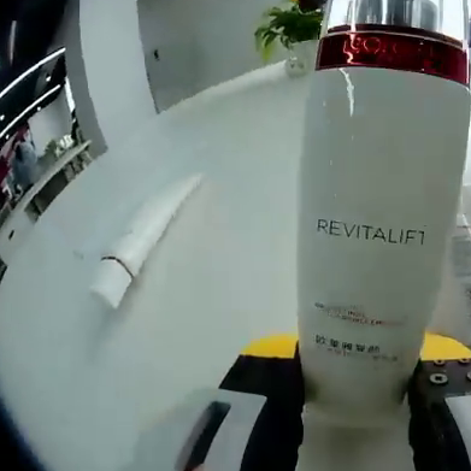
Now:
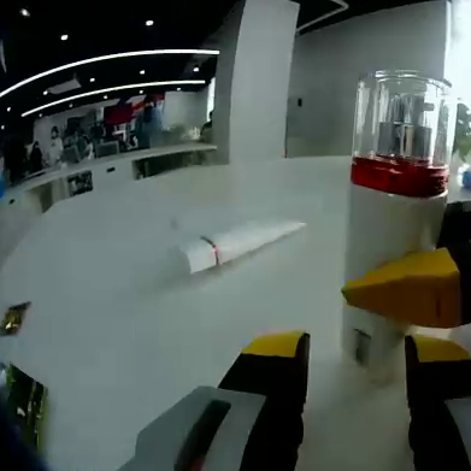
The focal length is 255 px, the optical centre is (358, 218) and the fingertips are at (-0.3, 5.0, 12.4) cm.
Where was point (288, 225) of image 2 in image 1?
[185, 187]
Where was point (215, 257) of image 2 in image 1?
[127, 272]
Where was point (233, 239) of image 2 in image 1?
[136, 238]
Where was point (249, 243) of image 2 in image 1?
[153, 232]
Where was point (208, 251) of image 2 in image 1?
[118, 270]
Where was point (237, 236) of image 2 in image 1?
[139, 233]
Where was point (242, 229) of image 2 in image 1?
[141, 220]
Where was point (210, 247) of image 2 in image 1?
[117, 264]
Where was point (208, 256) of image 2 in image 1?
[121, 278]
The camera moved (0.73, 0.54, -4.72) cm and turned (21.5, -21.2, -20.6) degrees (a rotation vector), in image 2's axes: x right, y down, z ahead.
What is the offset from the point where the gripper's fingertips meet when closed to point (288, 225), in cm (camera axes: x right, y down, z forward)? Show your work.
Match in image 1: (185, 187)
Lens distortion: too large to triangulate
Depth by eye ≈ 34.6 cm
Right of the camera ≈ -9.8 cm
Down from the camera ≈ 1.0 cm
From the fingertips = (right, down, depth) - fingertips = (-9.8, 1.0, 34.6) - (-0.3, 5.0, 12.4) = (-9.5, -4.0, 22.2) cm
Is that point where the fingertips would close? no
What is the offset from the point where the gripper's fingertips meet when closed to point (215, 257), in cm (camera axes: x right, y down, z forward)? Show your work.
Match in image 1: (127, 272)
Lens distortion: too large to triangulate
Depth by eye ≈ 22.7 cm
Right of the camera ≈ -14.5 cm
Down from the camera ≈ 3.9 cm
From the fingertips = (right, down, depth) - fingertips = (-14.5, 3.9, 22.7) - (-0.3, 5.0, 12.4) = (-14.2, -1.1, 10.3) cm
Is that point where the fingertips would close? no
